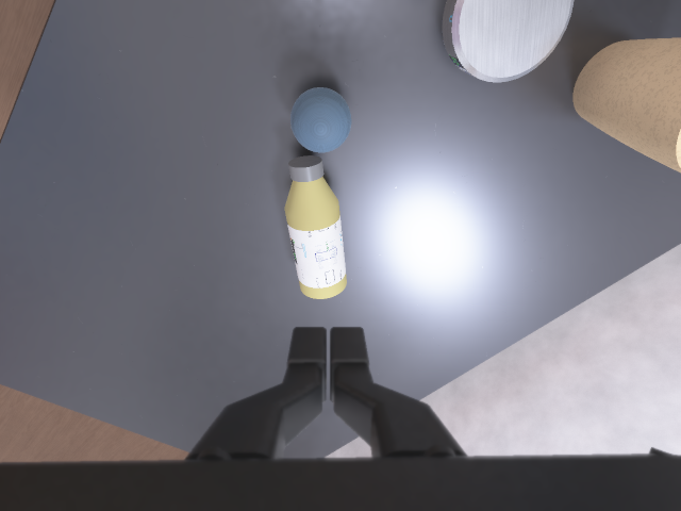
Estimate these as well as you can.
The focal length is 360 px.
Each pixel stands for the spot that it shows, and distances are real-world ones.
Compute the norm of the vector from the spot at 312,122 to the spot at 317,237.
0.102 metres.

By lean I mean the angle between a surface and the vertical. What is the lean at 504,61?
90 deg.

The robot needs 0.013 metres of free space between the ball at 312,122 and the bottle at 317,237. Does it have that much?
No.

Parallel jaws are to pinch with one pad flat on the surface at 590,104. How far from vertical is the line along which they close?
85 deg.

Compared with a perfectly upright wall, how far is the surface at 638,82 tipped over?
3 deg.

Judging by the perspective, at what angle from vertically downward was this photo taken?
34 deg.

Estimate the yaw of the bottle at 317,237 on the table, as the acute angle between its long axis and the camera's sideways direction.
85 deg.

